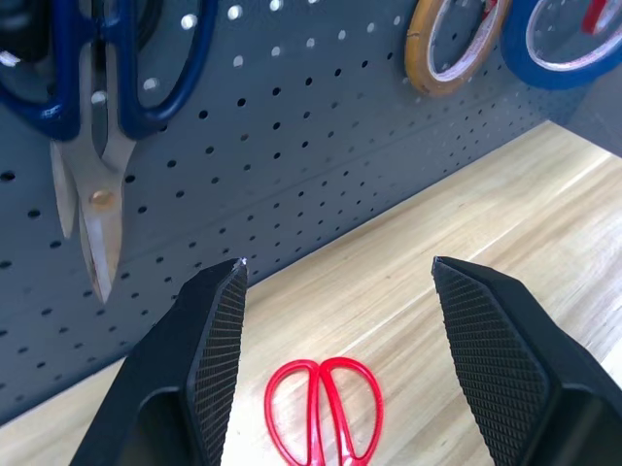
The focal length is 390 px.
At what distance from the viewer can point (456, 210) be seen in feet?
1.407

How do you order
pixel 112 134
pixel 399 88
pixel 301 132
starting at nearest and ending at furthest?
pixel 112 134 → pixel 301 132 → pixel 399 88

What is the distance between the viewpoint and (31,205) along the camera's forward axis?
0.599ft

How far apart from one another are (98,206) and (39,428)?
0.209 metres

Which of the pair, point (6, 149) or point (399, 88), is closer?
point (6, 149)

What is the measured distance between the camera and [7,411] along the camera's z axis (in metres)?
0.269

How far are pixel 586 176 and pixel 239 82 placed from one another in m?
0.478

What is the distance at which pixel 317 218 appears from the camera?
351 millimetres

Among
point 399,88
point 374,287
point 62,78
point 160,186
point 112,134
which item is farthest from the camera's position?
point 374,287

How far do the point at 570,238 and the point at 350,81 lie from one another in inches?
12.37

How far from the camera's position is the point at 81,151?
146mm

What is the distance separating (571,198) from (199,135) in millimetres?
444

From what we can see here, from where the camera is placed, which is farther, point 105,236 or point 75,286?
point 75,286

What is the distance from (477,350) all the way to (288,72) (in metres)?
0.191

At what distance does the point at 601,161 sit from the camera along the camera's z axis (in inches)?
19.98

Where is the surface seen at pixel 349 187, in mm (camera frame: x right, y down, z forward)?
(34, -43, 350)

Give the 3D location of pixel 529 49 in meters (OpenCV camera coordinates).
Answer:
(0.179, -0.154, 0.312)

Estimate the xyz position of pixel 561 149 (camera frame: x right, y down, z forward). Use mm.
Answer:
(342, -118, 521)

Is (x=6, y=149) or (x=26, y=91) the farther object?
(x=6, y=149)

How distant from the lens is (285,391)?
29.1 cm

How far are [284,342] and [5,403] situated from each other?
200 millimetres

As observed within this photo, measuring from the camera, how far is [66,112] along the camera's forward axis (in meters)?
0.131

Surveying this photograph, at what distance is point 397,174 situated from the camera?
38.9 cm
